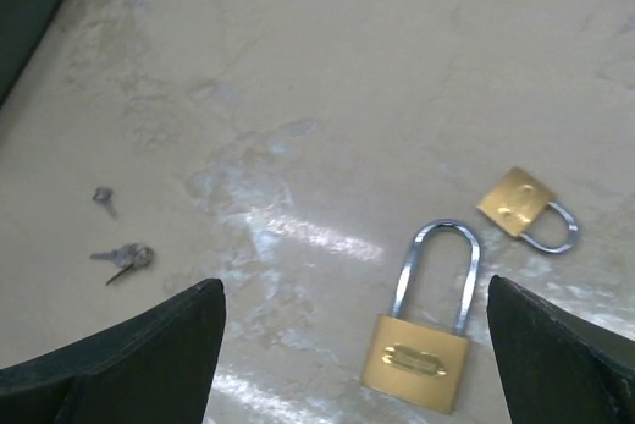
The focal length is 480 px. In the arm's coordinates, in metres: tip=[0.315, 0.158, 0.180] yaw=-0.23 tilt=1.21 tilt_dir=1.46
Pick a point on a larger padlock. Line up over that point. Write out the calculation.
Larger padlock: pixel (415, 362)
Spot straight below the gripper: (432, 334)
Error right in the image ≈ -0.011 m
Error up in the image ≈ -0.017 m
Image right, in the arm's axes = (cos(yaw), sin(yaw)) = (cos(-0.23), sin(-0.23)) = (0.974, -0.228)
Image up, in the arm's axes = (-sin(yaw), cos(yaw)) = (0.228, 0.974)
Move = error right × image right + error up × image up = -0.011 × (0.974, -0.228) + (-0.017) × (0.228, 0.974) = (-0.015, -0.014) m
Target = tip + move = (0.315, 0.158) + (-0.015, -0.014) = (0.300, 0.144) m
Distance to move = √((-0.015)² + (-0.014)²) = 0.021 m
Lined up before moving (within 0.02 m)? 0.021 ≥ 0.02, so no
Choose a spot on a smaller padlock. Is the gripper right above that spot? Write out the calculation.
Smaller padlock: pixel (518, 198)
Spot straight below the gripper: (432, 334)
Error right in the image ≈ 0.056 m
Error up in the image ≈ 0.080 m
Image right, in the arm's axes = (cos(yaw), sin(yaw)) = (cos(-0.23), sin(-0.23)) = (0.974, -0.228)
Image up, in the arm's axes = (-sin(yaw), cos(yaw)) = (0.228, 0.974)
Move = error right × image right + error up × image up = 0.056 × (0.974, -0.228) + 0.080 × (0.228, 0.974) = (0.073, 0.065) m
Target = tip + move = (0.315, 0.158) + (0.073, 0.065) = (0.388, 0.223) m
Distance to move = √(0.073² + 0.065²) = 0.098 m
Lined up (within 0.02 m)? 0.098 ≥ 0.02, so no
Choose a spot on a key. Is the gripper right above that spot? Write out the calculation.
Key: pixel (103, 194)
Spot straight below the gripper: (432, 334)
Error right in the image ≈ -0.272 m
Error up in the image ≈ 0.121 m
Image right, in the arm's axes = (cos(yaw), sin(yaw)) = (cos(-0.23), sin(-0.23)) = (0.974, -0.228)
Image up, in the arm's axes = (-sin(yaw), cos(yaw)) = (0.228, 0.974)
Move = error right × image right + error up × image up = -0.272 × (0.974, -0.228) + 0.121 × (0.228, 0.974) = (-0.237, 0.180) m
Target = tip + move = (0.315, 0.158) + (-0.237, 0.180) = (0.078, 0.338) m
Distance to move = √((-0.237)² + 0.180²) = 0.298 m
Lined up (within 0.02 m)? 0.298 ≥ 0.02, so no
